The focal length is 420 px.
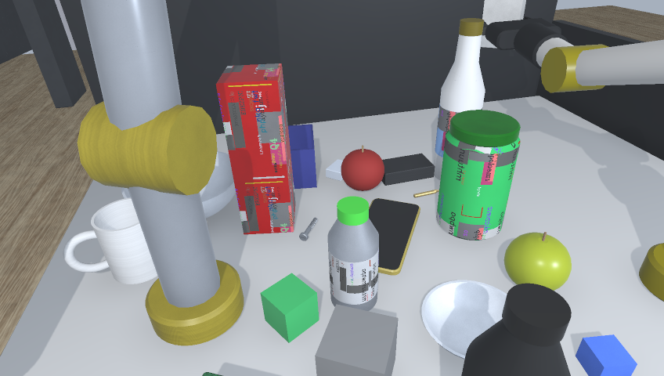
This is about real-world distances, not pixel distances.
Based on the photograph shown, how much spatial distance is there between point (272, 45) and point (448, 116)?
38.8 cm

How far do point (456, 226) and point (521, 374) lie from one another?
316mm

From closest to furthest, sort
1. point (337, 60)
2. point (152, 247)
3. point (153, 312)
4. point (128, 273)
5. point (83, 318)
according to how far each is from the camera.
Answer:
point (152, 247), point (153, 312), point (83, 318), point (128, 273), point (337, 60)

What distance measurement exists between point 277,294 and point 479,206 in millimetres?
255

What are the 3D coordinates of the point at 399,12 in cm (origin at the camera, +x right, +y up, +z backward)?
(13.3, 34.4, -82.5)

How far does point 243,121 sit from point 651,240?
51.4 centimetres

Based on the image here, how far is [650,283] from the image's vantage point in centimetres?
44.1

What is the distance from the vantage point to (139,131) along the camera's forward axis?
1.013 feet

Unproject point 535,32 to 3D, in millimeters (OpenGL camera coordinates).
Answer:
(305, 234, -633)

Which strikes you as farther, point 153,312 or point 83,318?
point 83,318

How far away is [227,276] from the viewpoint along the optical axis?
44.0 cm

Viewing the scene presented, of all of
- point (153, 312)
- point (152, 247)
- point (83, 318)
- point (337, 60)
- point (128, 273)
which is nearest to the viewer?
point (152, 247)

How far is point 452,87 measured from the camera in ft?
1.898

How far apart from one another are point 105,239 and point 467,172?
15.94 inches

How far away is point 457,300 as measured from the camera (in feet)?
1.433

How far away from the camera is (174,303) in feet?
1.333

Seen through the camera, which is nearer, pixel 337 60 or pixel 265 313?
pixel 265 313

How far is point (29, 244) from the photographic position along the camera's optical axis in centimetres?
157.3

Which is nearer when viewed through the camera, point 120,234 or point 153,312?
point 153,312

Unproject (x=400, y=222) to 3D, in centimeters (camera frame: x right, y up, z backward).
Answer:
(9.0, -4.6, -55.2)

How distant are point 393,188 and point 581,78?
0.282 m

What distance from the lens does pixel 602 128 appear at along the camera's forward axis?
79.1 cm

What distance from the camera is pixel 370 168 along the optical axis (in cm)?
60.1
